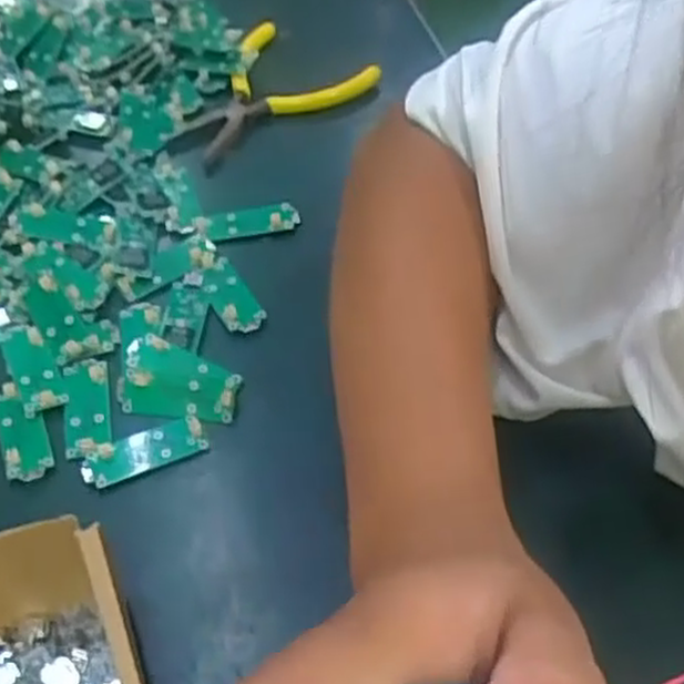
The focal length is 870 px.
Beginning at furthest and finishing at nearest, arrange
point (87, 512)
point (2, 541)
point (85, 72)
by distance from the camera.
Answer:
1. point (85, 72)
2. point (87, 512)
3. point (2, 541)

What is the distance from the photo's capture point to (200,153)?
487mm

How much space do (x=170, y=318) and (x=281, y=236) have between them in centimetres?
7.7

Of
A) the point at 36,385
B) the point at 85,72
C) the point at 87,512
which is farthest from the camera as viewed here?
the point at 85,72

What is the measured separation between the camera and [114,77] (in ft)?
1.711

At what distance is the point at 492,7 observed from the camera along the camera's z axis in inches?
92.67

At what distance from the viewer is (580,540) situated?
348 millimetres

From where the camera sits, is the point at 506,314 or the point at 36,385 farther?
the point at 36,385

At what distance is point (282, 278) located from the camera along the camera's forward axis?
17.02 inches

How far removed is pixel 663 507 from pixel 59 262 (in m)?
0.291

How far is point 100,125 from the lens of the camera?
0.499 meters

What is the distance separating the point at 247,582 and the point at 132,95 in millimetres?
299

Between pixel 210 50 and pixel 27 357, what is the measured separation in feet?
0.785

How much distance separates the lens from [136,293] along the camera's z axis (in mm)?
417

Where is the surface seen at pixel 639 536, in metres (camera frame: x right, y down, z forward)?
(0.118, 0.077, 0.343)

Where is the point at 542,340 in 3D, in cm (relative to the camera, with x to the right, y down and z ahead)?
(7.6, 0.0, 33.8)

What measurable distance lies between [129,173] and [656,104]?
0.920ft

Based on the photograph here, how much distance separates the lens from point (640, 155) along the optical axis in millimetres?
284

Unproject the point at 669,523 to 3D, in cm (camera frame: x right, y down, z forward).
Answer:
(12.8, 7.2, 34.1)

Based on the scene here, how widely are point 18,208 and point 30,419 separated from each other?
128mm

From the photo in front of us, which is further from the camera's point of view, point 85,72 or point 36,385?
point 85,72

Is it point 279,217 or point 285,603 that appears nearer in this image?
point 285,603

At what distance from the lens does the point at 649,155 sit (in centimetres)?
28.2
